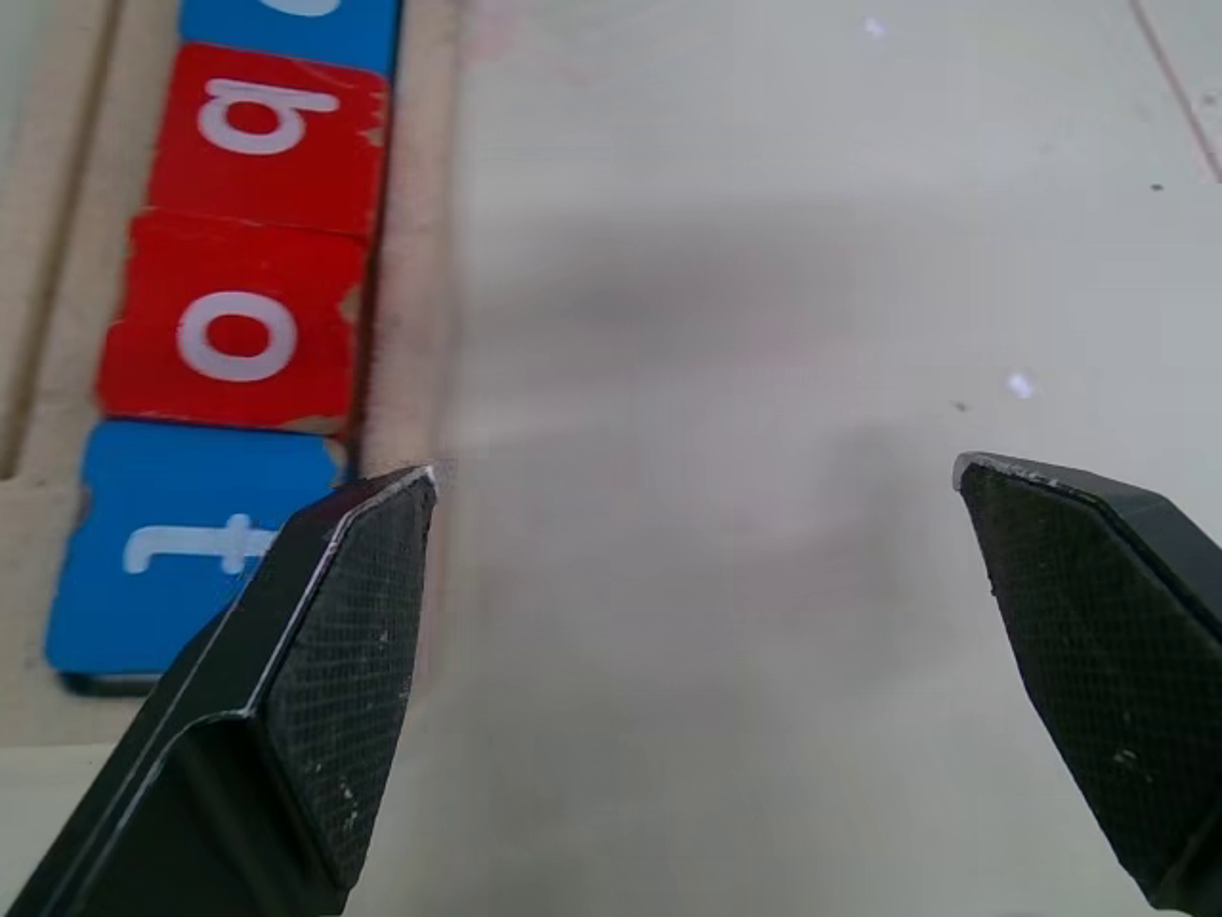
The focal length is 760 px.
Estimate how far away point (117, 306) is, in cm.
10.5
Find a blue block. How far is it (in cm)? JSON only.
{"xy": [350, 33], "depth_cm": 12.7}
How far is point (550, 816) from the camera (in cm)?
10.3
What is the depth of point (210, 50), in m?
0.119
